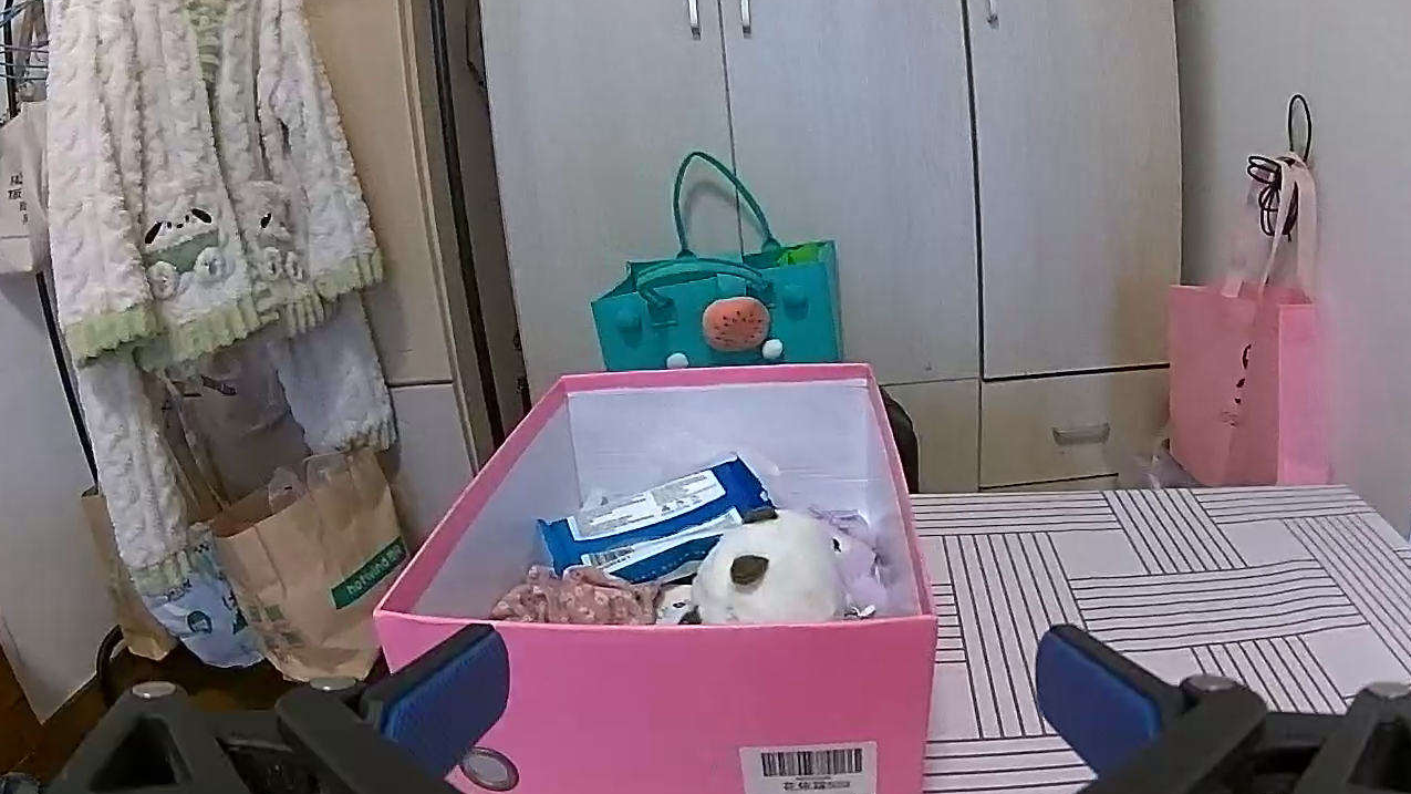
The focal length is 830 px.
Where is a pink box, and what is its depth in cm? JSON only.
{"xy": [639, 732], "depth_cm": 28.4}
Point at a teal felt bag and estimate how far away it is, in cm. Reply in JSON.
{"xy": [682, 312], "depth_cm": 101.4}
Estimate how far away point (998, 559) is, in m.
0.502
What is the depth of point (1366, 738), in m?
0.070
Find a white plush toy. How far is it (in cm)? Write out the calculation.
Position in the image: (767, 573)
Edges: (700, 568), (838, 566)
Size in pixels = sqrt((838 - 700)^2 + (568 - 566)^2) = 138 px
Real size: about 6.5 cm
Depth = focal length * real size / size in pixels = 830 * 6.5 / 138 = 39.1 cm
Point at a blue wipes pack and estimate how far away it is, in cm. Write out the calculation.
Position in the image: (644, 537)
Edges: (551, 567), (768, 496)
Size in pixels = sqrt((768 - 551)^2 + (567 - 496)^2) = 228 px
Real size: about 12.7 cm
Depth = focal length * real size / size in pixels = 830 * 12.7 / 228 = 46.2 cm
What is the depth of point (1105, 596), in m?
0.451
